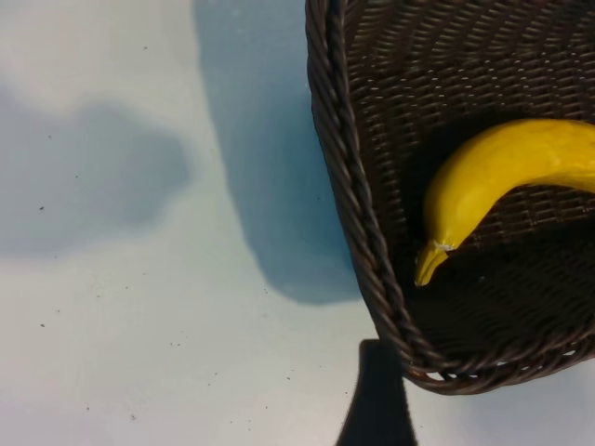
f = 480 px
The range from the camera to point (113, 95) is 0.303 metres.
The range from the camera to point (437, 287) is 0.313 metres.
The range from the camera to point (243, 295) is 0.306 metres.
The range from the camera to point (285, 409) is 0.302 metres.
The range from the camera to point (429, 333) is 0.253 metres.
